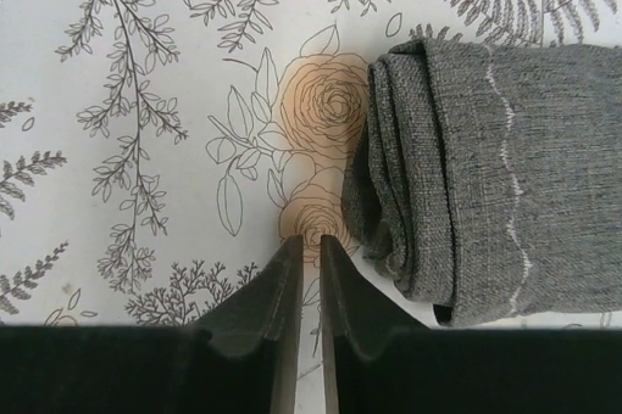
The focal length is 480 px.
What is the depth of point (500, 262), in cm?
13.9
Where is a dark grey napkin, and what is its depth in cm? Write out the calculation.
Position in the image: (525, 180)
Opposite edges: (523, 49), (523, 313)
Span in the image = 313 - 49 = 264 px
Physical span ≈ 8.2 cm
Distance = focal length · physical span / span in the image = 480 · 8.2 / 264 = 14.9 cm
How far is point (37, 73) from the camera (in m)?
0.15
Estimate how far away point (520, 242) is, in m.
0.14
